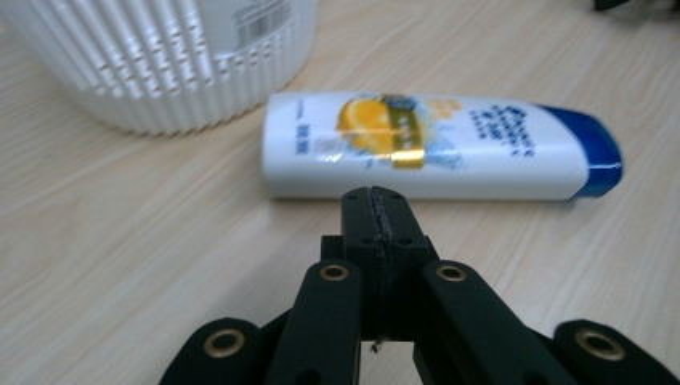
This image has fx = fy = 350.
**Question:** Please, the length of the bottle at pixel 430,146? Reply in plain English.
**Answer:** It comes to about 165 mm.

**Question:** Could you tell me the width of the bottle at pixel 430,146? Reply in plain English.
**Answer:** Best guess: 53 mm.

